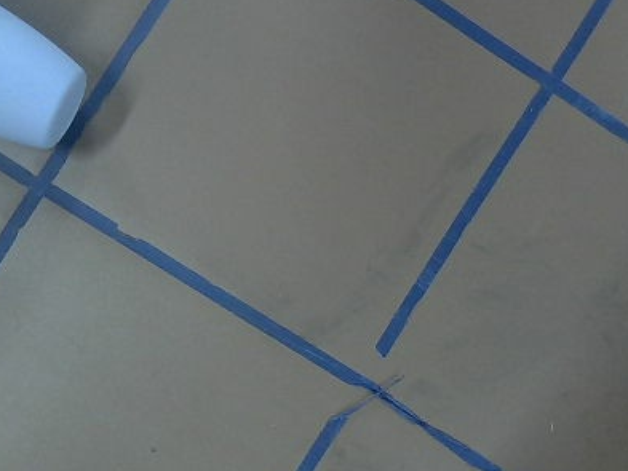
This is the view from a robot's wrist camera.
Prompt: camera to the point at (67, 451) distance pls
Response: 0.48 meters

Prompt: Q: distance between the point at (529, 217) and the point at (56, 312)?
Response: 0.32 meters

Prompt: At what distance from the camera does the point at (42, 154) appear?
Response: 0.48 meters

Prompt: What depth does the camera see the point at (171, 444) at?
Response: 0.48 meters

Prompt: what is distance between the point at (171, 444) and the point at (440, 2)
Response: 0.34 meters

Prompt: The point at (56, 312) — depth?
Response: 0.48 meters

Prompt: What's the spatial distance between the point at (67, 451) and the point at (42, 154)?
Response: 0.19 meters

